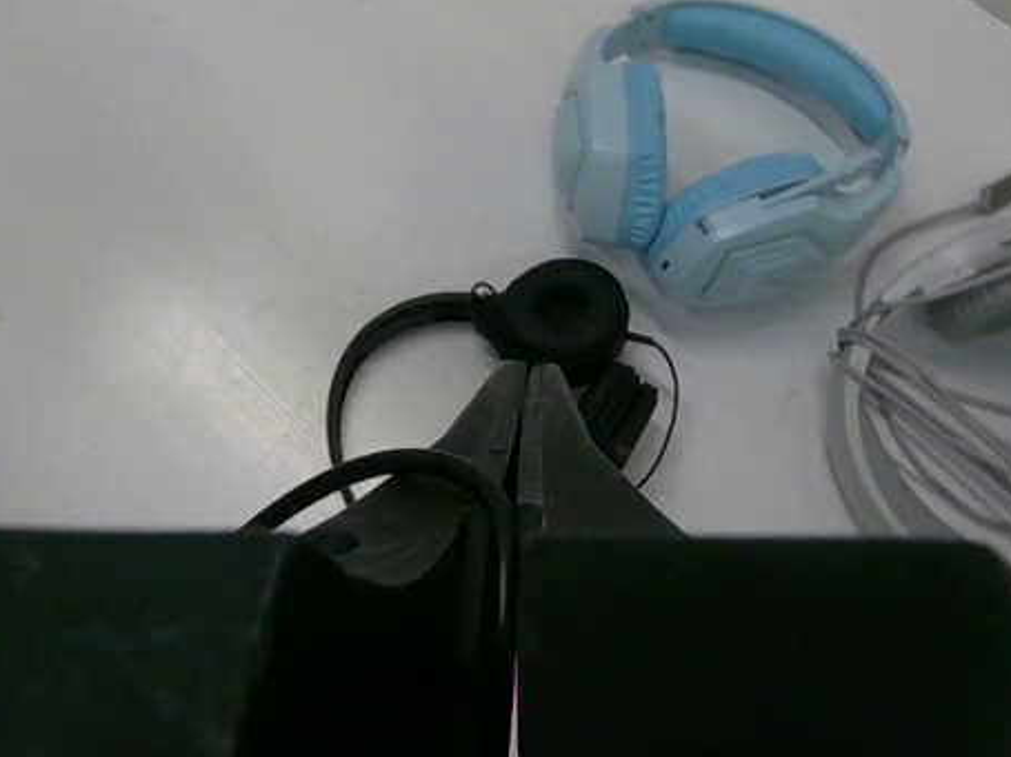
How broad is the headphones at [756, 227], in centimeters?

18.7 centimeters

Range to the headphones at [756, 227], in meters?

0.434 meters

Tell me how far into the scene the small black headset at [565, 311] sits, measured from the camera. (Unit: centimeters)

45.9 centimeters

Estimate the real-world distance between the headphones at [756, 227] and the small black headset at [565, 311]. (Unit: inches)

4.2 inches

